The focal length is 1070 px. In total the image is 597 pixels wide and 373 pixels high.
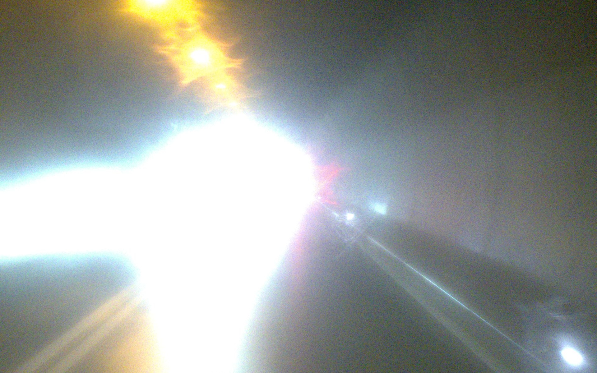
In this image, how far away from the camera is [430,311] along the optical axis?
1197cm

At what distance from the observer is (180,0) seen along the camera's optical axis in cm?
2043

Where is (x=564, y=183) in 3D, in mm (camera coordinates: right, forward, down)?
(3311, 13148, 12)

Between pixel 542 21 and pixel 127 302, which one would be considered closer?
pixel 127 302

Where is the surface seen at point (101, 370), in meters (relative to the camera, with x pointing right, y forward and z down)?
(-1.53, 8.31, 1.45)

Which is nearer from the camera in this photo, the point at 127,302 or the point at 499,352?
the point at 499,352

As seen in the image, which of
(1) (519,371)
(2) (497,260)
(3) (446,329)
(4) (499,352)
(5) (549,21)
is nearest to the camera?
(1) (519,371)

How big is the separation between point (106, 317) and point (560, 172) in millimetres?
5686

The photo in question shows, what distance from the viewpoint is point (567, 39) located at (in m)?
12.4

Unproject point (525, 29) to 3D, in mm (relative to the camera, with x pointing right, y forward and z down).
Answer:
(3054, 14202, -2028)

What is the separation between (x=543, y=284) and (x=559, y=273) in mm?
696

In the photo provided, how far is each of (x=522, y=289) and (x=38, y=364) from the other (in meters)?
6.91

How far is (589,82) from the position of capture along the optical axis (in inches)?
457

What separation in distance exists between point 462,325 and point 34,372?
14.6ft

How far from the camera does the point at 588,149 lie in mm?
11988

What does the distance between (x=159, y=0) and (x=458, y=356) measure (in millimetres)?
12839

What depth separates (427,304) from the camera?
41.6 ft

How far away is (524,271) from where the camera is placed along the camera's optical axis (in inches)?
560

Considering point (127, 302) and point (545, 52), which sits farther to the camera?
point (545, 52)

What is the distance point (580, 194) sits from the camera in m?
11.9

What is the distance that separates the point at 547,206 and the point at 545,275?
0.96m

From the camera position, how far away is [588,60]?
38.2ft

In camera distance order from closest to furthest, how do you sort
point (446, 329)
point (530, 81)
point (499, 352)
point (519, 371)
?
point (519, 371) → point (499, 352) → point (446, 329) → point (530, 81)
